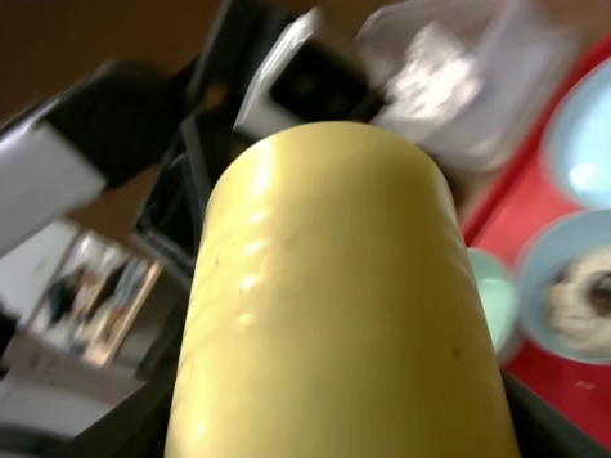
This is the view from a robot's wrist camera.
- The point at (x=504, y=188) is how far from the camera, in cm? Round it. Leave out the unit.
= 44
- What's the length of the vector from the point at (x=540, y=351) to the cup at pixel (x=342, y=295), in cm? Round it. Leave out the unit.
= 35
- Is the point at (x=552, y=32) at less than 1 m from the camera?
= Yes.
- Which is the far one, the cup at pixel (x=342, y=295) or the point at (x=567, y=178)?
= point at (x=567, y=178)
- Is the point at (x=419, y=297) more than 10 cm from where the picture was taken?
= No.
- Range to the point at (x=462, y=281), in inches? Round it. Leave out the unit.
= 3
